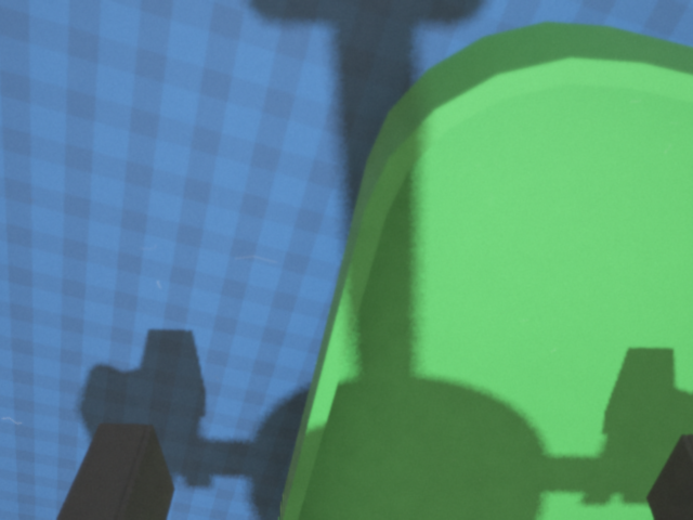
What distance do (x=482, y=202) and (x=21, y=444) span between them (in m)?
0.15

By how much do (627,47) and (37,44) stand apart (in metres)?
0.10

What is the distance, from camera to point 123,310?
15.8 cm

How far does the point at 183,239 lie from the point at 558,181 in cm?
8.2

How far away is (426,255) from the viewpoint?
0.456 ft

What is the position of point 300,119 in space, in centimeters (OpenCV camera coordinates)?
(-0.9, -2.8, 12.5)

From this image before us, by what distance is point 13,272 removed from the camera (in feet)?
0.50

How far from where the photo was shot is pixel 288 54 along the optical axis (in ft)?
0.38

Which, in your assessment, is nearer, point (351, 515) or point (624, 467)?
point (624, 467)

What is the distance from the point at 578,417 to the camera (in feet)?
0.56

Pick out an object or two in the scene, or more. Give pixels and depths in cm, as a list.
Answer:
- tray [575, 286]: 14.2 cm

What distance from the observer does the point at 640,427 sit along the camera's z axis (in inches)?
6.71

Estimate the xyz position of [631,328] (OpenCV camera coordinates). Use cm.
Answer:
(6.8, 1.6, 14.9)

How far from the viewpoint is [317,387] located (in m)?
0.14

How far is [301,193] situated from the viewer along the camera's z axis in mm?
135

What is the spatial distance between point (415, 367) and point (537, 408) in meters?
0.04
